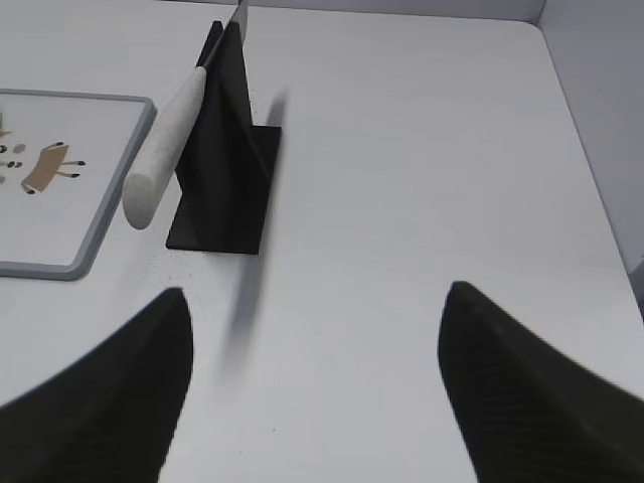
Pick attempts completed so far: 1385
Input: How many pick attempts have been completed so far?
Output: So far, 1385 pick attempts have been completed.
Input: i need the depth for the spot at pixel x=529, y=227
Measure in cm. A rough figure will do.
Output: 43 centimeters
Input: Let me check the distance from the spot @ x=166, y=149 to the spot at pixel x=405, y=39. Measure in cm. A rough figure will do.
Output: 41 centimeters
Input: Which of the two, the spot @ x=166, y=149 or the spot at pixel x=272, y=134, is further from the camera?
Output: the spot at pixel x=272, y=134
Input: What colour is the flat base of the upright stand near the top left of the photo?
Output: Black
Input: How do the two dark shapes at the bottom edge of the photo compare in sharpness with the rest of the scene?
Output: They look blurry and out of focus, while the rest of the scene is fairly sharp.
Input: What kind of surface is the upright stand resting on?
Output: It is resting on a plain, smooth white tabletop.
